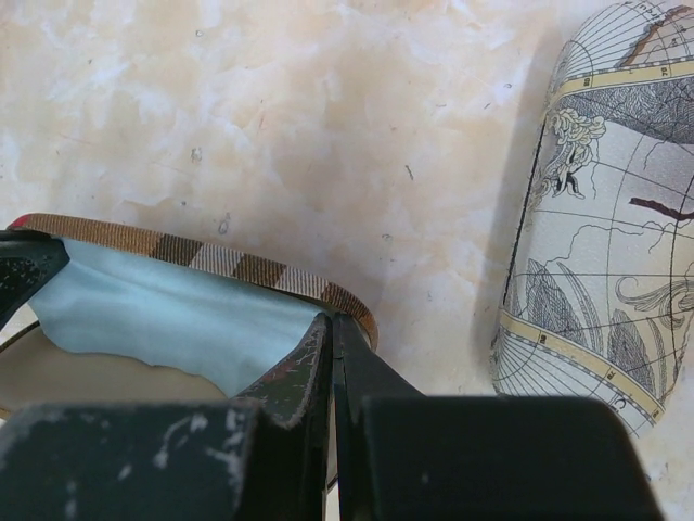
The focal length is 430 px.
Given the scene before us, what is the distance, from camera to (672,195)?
0.137m

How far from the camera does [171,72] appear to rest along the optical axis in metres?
0.214

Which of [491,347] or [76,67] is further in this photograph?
[76,67]

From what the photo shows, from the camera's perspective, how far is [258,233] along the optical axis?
20.2 cm

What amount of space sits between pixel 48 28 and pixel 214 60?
0.335ft

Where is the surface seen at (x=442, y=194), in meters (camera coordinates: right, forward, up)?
(0.042, 0.187, 0.030)

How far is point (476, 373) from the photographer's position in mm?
182

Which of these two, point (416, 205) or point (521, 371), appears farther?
point (416, 205)

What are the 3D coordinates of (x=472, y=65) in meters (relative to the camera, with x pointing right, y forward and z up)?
(0.056, 0.187, 0.088)

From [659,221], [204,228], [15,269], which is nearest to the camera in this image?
[659,221]

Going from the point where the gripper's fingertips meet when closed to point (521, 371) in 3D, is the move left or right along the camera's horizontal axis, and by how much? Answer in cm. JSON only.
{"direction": "right", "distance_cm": 6.4}

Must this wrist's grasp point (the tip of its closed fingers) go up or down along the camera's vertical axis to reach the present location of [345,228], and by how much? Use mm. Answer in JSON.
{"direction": "up", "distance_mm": 36}

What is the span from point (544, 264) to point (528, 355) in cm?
3.2

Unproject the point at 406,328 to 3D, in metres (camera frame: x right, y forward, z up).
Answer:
(0.026, 0.188, -0.028)

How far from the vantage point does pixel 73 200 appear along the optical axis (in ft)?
0.730

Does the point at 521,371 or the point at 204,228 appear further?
the point at 204,228

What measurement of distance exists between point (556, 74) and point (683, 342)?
105 millimetres

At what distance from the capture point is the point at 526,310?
14.6 cm

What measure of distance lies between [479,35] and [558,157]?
0.078 meters

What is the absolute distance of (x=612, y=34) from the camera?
0.144 metres

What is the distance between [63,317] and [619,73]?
9.55 inches

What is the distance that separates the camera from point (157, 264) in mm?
169

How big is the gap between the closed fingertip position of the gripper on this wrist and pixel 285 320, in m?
0.025

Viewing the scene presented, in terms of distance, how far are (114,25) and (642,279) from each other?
26.9cm

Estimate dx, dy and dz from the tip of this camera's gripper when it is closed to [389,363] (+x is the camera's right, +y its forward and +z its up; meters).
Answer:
(0.023, 0.040, -0.024)

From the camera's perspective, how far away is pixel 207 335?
0.181 meters

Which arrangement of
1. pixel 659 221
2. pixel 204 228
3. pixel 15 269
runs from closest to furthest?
pixel 659 221 < pixel 15 269 < pixel 204 228
